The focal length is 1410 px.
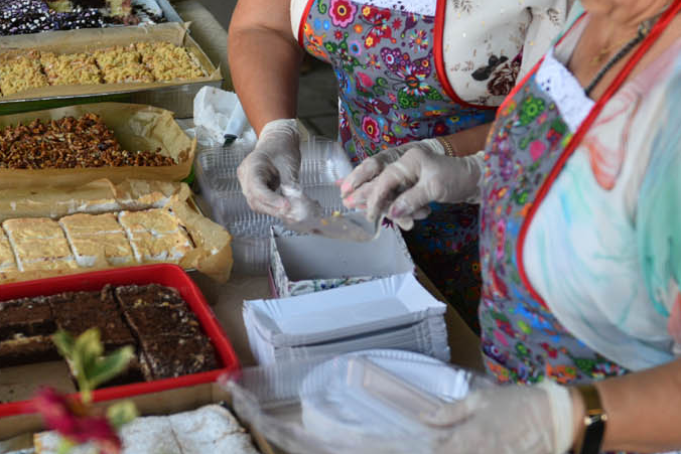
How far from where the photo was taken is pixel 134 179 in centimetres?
250

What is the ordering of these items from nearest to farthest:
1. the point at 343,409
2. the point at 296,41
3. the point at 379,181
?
the point at 343,409 → the point at 379,181 → the point at 296,41

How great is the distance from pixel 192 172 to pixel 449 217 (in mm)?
474

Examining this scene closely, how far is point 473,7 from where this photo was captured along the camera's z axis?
234 centimetres

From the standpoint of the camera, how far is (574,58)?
183cm

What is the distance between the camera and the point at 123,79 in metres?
2.91

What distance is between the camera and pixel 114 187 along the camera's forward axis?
248 centimetres

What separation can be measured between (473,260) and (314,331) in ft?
2.09

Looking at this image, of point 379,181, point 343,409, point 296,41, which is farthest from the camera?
point 296,41

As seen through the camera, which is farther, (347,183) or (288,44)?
(288,44)

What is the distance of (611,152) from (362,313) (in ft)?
1.81

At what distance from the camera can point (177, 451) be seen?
5.97 feet

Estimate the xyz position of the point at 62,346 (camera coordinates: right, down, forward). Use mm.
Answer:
(-239, 104, 1208)

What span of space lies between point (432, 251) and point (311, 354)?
2.10 feet

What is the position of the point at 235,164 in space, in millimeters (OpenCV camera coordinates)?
(-189, -112, 2520)

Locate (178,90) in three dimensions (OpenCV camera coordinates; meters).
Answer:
(-0.33, -0.28, 2.90)

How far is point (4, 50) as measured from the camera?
301 centimetres

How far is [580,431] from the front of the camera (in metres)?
1.56

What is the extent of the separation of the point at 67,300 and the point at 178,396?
1.04 feet

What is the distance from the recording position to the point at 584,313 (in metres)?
1.72

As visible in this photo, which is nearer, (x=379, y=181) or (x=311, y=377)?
(x=311, y=377)

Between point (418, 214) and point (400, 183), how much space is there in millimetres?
69
